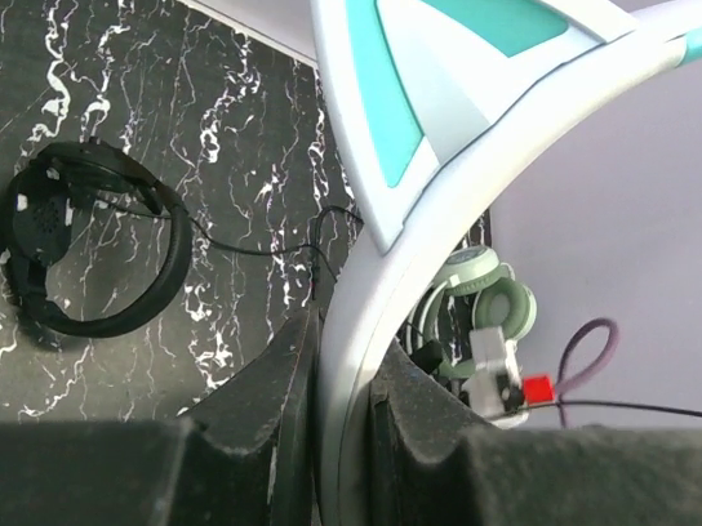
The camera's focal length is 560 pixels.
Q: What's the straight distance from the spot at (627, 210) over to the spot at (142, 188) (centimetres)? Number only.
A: 69.4
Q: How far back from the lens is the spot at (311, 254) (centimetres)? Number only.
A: 72.9
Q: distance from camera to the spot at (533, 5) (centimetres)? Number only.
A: 8.6
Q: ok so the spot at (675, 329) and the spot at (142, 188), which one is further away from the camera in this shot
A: spot at (675, 329)
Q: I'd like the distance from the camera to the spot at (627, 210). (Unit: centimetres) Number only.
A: 84.2
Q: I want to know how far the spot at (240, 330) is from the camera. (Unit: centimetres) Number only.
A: 64.0
